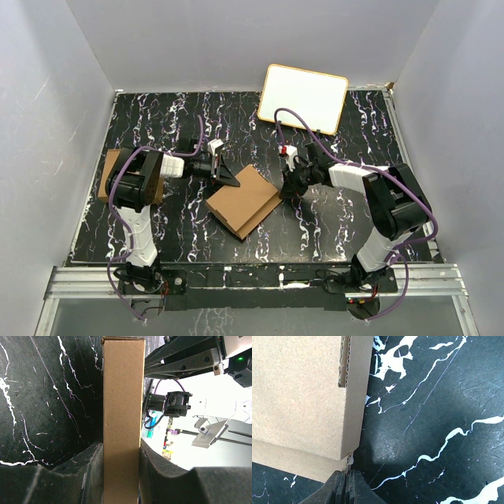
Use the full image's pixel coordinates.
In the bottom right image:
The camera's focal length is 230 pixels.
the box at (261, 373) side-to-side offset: 4.8 centimeters left
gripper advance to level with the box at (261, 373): 3.6 centimeters
